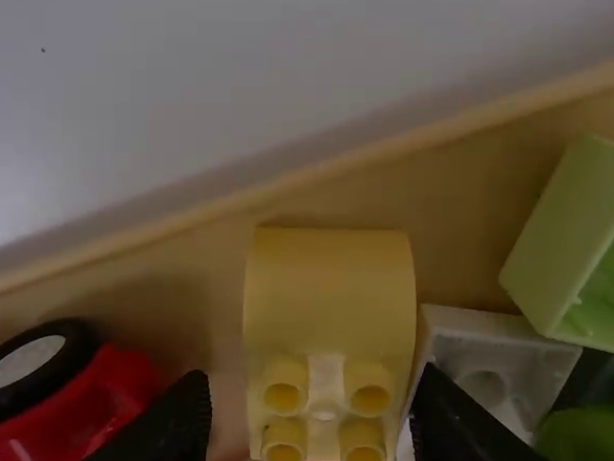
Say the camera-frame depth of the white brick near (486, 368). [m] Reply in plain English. Measured from the camera, the white brick near (486, 368) is 0.089 meters away.
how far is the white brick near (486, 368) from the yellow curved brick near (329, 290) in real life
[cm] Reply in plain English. The actual distance between the yellow curved brick near (329, 290) and the white brick near (486, 368) is close to 4.2 centimeters.
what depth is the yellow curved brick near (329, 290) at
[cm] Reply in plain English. The depth of the yellow curved brick near (329, 290) is 7.7 centimeters.
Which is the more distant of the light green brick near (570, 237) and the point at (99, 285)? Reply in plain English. Of the light green brick near (570, 237) and the point at (99, 285), the one farther from the camera is the point at (99, 285).
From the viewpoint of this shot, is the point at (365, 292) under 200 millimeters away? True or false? true
